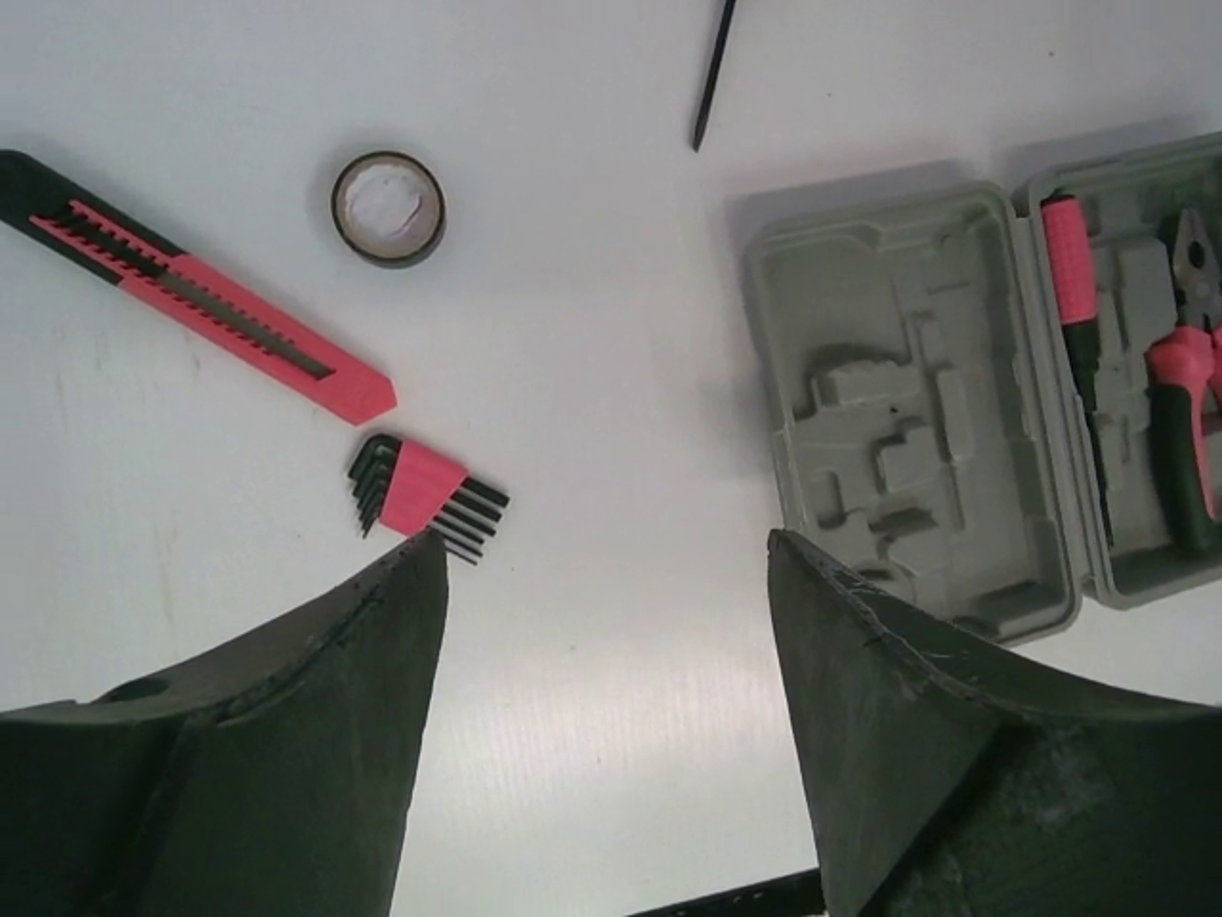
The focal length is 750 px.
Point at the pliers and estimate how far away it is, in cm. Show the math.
Pixel: (1180, 362)
Edge pixels: (1183, 211), (1183, 547)
Span in pixels = 547 − 211 = 336 px
Actual span ≈ 15.7 cm
Distance = focal length × actual span / span in pixels = 750 × 15.7 / 336 = 35.0 cm
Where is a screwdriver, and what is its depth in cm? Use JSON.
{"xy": [1066, 237], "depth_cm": 32.0}
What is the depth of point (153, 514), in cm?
28.4
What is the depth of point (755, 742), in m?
0.333
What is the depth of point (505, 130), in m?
0.300
